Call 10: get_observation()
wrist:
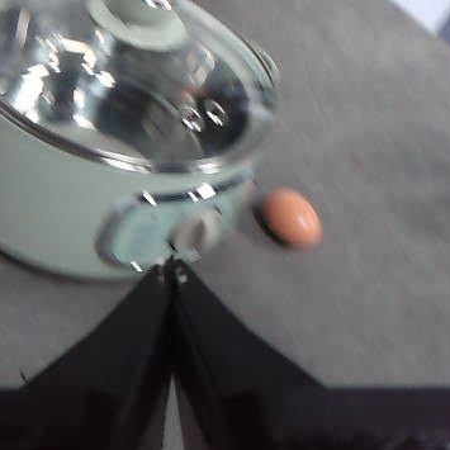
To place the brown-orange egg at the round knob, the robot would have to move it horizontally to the left in the image.
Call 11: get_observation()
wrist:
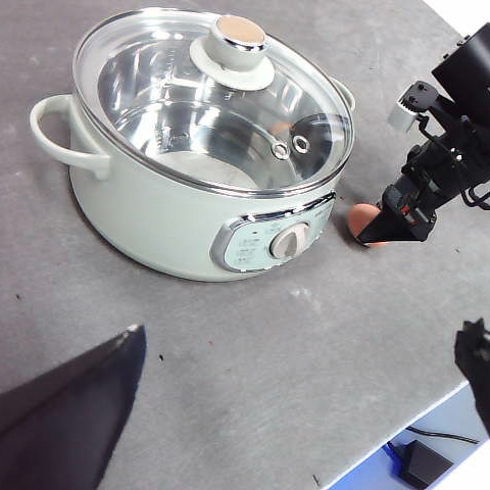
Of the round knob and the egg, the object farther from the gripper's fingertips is the egg.
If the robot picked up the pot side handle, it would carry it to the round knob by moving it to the right in the frame.
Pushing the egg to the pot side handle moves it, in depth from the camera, closer
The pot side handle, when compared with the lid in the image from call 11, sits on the left.
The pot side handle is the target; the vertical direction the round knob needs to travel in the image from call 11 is up.
